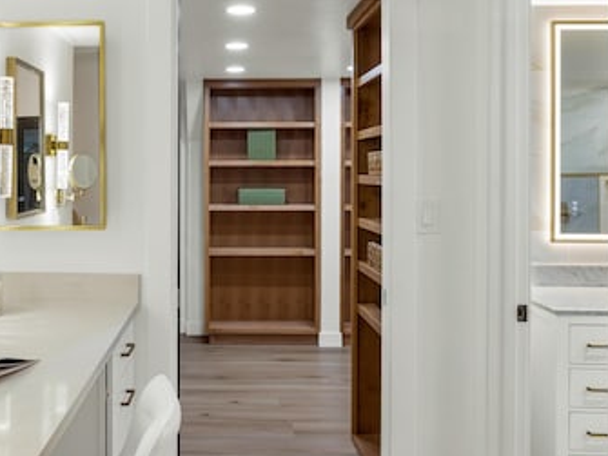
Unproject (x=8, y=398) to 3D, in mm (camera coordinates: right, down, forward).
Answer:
(-641, 372, 1530)

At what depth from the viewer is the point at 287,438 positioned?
13.5ft

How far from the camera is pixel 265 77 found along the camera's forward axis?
6.21 meters

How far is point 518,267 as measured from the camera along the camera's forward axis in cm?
267

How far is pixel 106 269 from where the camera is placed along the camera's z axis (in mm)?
2693

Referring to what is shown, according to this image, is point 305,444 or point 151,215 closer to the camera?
point 151,215

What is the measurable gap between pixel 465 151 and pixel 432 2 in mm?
561

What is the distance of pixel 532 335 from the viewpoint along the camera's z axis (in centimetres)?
342

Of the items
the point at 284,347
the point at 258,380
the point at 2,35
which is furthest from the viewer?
the point at 284,347

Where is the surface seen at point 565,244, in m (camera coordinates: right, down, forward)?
(1.22, 0.07, 3.71)

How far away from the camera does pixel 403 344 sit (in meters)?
2.81

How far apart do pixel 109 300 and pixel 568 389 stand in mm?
1895

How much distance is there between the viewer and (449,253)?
2.81m

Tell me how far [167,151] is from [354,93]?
147 centimetres

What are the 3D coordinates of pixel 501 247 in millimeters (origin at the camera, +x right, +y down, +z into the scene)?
(673, 65, 2667)

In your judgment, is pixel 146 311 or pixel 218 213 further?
pixel 218 213

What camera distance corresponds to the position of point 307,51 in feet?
16.4

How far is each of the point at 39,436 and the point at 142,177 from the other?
1488mm

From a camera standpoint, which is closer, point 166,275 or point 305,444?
point 166,275

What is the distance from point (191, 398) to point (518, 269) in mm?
2702

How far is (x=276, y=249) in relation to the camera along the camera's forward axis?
648 cm

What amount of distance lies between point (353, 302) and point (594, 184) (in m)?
1.30

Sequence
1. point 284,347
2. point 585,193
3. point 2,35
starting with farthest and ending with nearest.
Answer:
point 284,347
point 585,193
point 2,35
